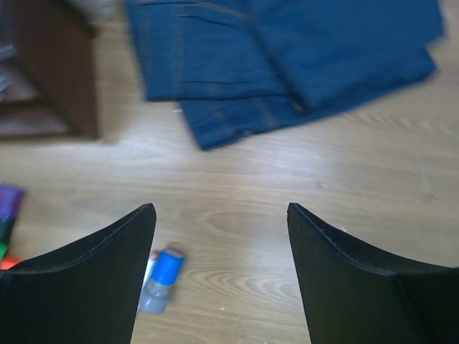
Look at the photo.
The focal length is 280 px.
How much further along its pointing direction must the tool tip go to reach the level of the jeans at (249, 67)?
I'd say 20.9 cm.

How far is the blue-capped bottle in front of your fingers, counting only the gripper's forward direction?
0.7 cm from the fingertips.

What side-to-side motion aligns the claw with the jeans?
Roughly 2.7 cm right for the jeans.

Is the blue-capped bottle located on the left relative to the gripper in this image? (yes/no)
yes

